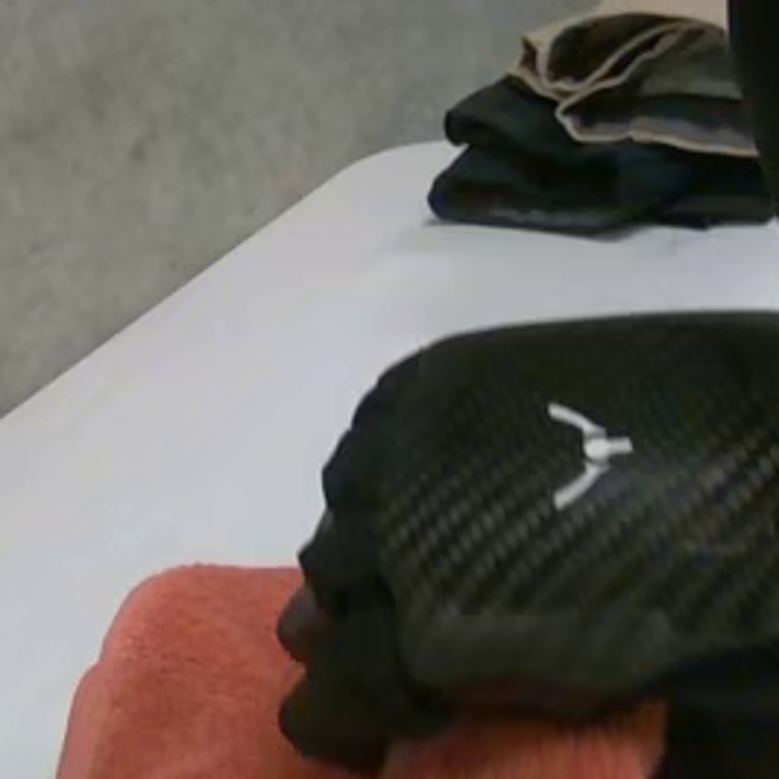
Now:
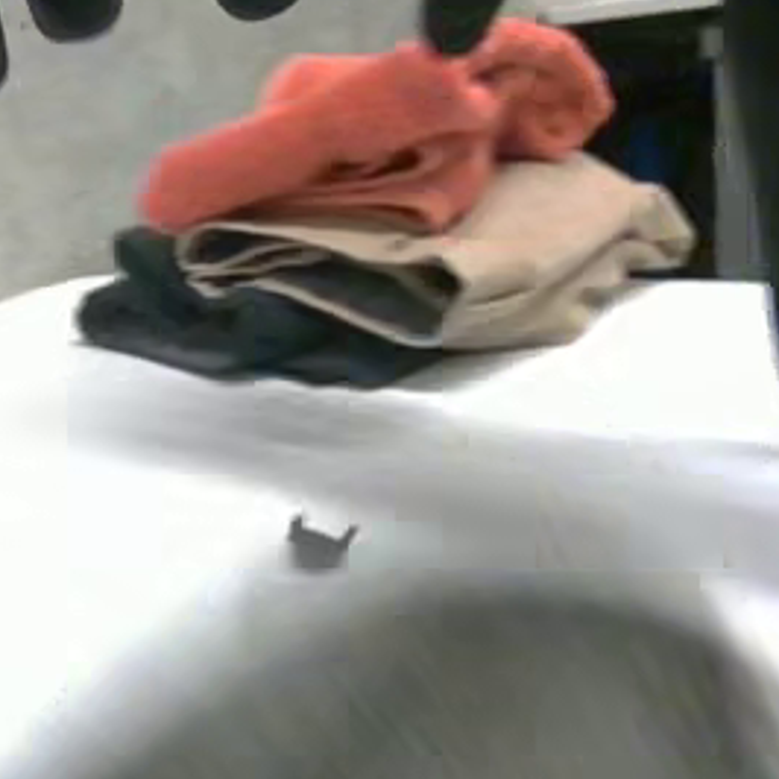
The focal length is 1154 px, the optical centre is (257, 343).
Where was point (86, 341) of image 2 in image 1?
[438, 219]
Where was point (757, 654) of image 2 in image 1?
out of view
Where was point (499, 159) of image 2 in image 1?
out of view
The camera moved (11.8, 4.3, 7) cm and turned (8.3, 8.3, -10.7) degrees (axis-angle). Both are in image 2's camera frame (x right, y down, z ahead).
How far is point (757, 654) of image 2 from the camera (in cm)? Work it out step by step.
Match in image 1: out of view, so can't triangulate
Estimated depth: about 30.7 cm
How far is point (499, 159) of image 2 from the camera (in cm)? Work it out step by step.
Match in image 1: out of view, so can't triangulate
Estimated depth: about 62.2 cm
